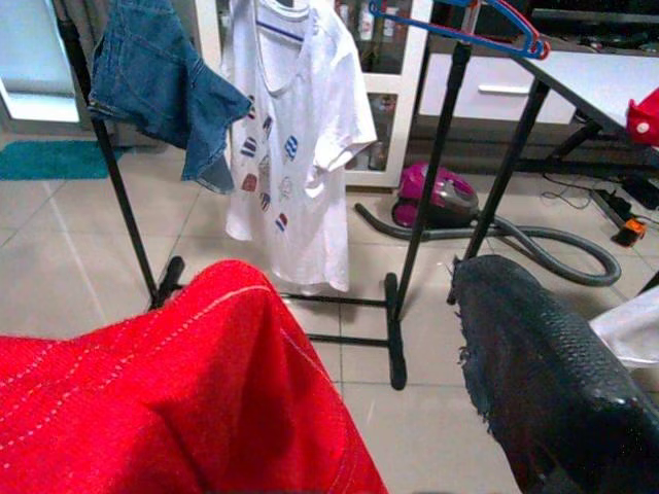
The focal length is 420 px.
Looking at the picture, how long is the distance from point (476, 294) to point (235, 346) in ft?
0.170

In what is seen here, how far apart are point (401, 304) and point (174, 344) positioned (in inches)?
39.25

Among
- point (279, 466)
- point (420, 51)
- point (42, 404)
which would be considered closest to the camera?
point (42, 404)

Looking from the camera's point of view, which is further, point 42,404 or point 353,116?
point 353,116

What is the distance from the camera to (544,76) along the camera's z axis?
2.278ft

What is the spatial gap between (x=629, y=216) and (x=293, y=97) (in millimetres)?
1372

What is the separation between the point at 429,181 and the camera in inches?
32.58

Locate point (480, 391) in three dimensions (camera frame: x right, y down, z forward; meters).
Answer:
(0.031, 0.031, 0.084)

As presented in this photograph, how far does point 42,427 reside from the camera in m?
0.061

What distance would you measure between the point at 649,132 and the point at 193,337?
0.586m

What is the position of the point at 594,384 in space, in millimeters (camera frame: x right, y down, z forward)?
(39, 20, 59)

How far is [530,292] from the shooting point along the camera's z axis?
7.8cm

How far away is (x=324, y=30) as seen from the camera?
0.625 m

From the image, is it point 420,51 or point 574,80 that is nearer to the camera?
point 574,80

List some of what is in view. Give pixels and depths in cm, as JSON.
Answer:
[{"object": "cloth", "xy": [176, 391], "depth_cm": 6.8}]

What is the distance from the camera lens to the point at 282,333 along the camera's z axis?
106mm

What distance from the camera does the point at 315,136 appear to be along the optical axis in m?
0.729

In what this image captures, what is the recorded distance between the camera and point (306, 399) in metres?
0.115
